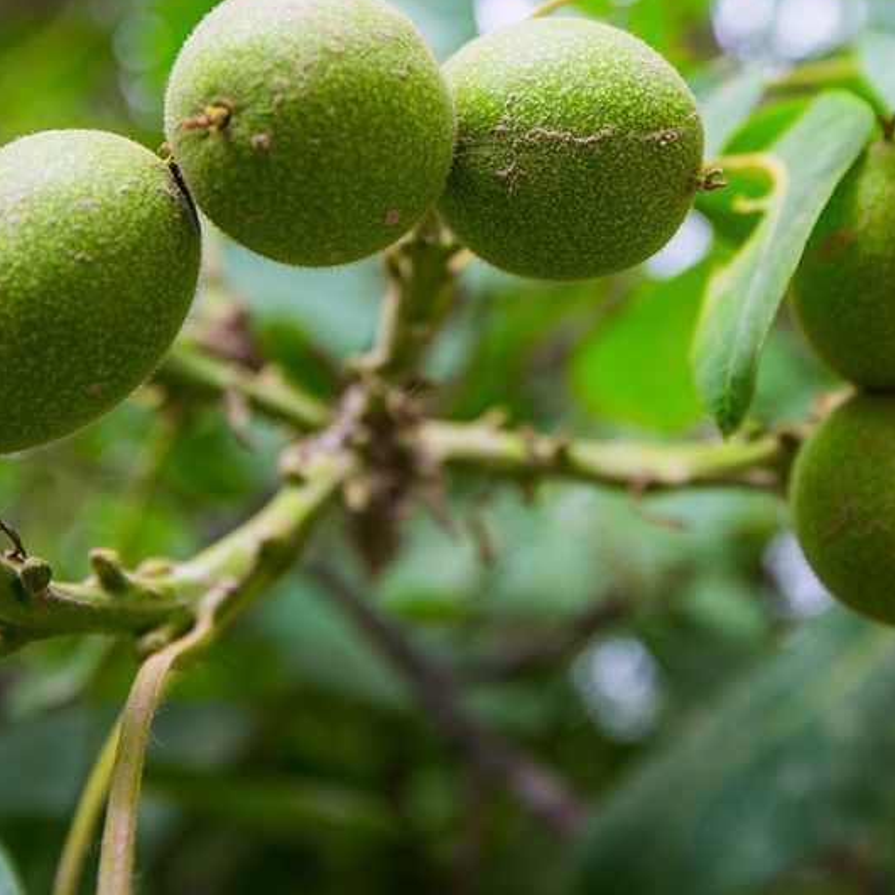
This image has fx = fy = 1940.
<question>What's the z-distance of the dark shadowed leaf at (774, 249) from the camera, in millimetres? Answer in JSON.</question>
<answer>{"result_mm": 280}</answer>
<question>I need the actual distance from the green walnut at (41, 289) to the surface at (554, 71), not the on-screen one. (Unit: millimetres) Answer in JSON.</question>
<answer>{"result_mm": 75}</answer>
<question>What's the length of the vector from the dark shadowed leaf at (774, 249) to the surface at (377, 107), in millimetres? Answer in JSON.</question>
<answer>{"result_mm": 64}</answer>
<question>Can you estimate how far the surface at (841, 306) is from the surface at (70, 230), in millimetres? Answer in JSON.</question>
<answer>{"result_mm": 116}</answer>
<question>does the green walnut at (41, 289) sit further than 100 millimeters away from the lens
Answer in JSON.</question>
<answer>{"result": true}</answer>
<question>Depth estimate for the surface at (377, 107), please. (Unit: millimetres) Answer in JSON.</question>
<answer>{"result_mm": 254}</answer>
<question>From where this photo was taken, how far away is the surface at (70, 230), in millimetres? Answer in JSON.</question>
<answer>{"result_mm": 251}</answer>
